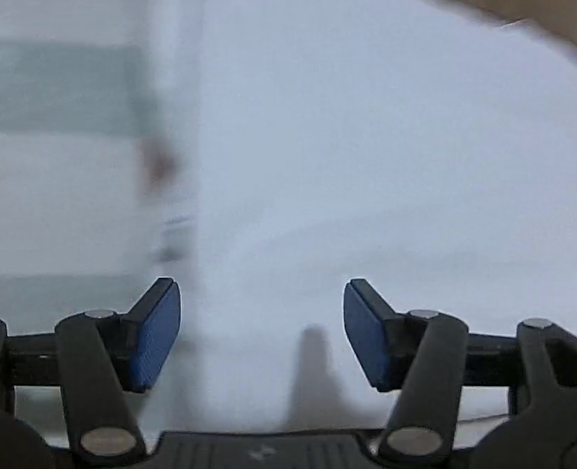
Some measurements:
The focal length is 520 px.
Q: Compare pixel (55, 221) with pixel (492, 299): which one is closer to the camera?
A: pixel (55, 221)
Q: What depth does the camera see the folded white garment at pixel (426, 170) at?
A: 27.0cm
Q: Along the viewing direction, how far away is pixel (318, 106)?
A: 25.8cm
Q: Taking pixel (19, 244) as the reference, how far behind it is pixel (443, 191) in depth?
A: 8.6cm
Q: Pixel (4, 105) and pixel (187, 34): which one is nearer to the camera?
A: pixel (4, 105)
